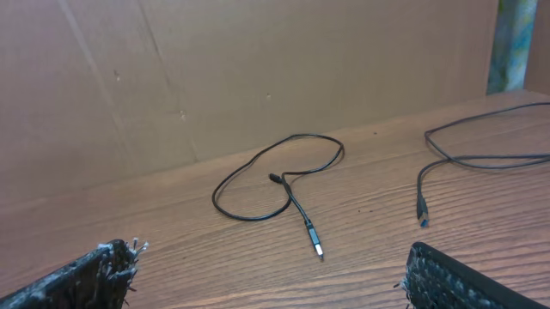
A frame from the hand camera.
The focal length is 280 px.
camera depth of pixel (546, 196) ... 32.1 cm
lens-to-pixel (291, 100) distance ... 60.3 cm
depth at pixel (293, 174) ... 49.6 cm
pixel (111, 254) distance from viewpoint ... 8.2 cm
